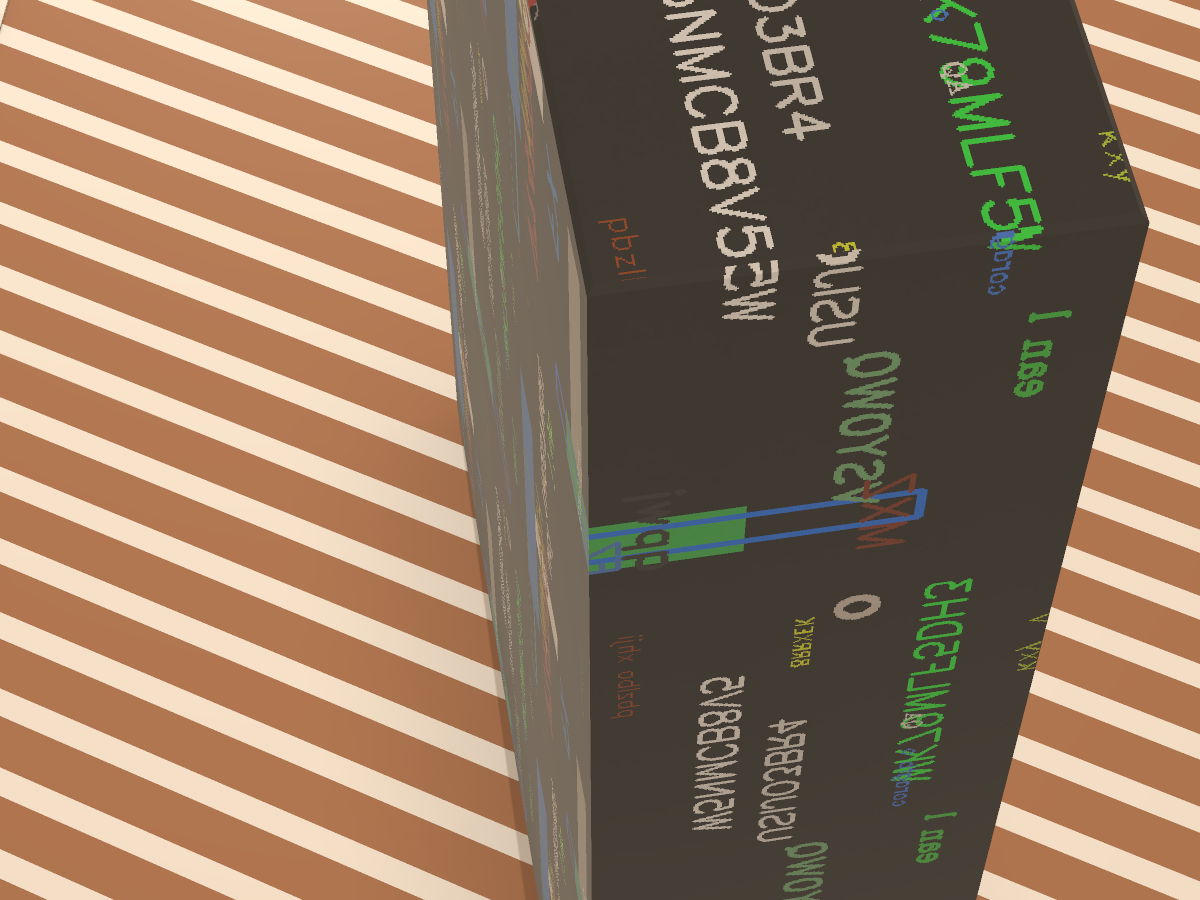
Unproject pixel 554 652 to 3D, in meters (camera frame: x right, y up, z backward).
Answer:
(-0.006, -0.028, -0.399)

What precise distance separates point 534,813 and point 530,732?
1.18 inches

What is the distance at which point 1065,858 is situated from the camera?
0.55 metres

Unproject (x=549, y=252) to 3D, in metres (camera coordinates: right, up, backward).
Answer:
(-0.005, 0.021, -0.314)

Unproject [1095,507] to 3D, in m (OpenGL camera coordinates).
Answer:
(0.102, -0.012, -0.596)

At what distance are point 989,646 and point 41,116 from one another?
1.195ft

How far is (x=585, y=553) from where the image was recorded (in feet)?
1.05

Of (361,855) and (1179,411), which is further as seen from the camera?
(1179,411)

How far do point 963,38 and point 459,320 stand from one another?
260 mm

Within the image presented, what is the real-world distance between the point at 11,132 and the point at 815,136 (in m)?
0.40

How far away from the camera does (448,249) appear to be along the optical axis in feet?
1.81

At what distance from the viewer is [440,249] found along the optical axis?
63.3cm

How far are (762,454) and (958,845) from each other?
11.0 cm

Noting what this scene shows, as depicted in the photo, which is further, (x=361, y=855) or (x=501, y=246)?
(x=361, y=855)

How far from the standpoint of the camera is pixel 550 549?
14.87 inches

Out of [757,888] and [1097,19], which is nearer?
[757,888]

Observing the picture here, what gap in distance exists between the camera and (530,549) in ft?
1.38

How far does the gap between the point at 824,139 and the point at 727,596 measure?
6.4 cm

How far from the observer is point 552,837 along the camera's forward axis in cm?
46.8

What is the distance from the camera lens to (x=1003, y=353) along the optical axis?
29.7cm

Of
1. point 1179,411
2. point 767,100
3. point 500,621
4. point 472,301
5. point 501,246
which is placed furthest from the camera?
point 1179,411

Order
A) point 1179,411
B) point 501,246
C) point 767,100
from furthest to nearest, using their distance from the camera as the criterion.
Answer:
point 1179,411 → point 501,246 → point 767,100

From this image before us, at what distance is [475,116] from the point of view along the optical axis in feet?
1.35
